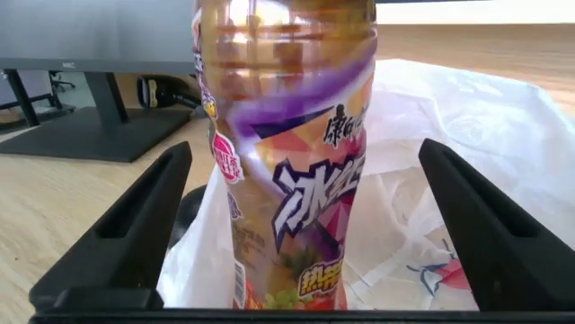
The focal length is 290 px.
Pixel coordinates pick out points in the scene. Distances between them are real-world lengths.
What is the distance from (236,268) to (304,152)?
0.274 feet

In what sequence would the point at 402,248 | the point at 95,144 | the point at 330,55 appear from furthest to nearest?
the point at 95,144 → the point at 402,248 → the point at 330,55

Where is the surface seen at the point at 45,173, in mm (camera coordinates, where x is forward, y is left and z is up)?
(376, 311, -15)

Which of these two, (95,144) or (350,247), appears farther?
(95,144)

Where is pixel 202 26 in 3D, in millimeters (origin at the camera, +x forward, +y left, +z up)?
(87, 25, 40)

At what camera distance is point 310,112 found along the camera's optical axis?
0.087 meters

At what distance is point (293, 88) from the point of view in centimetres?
8.3

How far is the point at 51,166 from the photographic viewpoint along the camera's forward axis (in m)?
0.390

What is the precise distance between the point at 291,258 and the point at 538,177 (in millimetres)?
168

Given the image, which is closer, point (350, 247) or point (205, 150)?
point (350, 247)

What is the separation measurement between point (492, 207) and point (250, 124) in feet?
0.250

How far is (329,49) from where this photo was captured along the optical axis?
8.1cm

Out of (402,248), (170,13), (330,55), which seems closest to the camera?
(330,55)

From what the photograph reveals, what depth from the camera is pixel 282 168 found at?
9.6 centimetres

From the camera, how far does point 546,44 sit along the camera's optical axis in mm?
321

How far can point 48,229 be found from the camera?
0.920ft

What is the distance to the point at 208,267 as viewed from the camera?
13.8cm

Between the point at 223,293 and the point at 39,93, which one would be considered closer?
the point at 223,293

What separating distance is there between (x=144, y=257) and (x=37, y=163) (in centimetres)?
44.5

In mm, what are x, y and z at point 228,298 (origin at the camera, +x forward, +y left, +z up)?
(149, 29, -70)

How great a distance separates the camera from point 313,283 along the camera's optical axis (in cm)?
12.8

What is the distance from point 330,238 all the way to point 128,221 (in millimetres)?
74
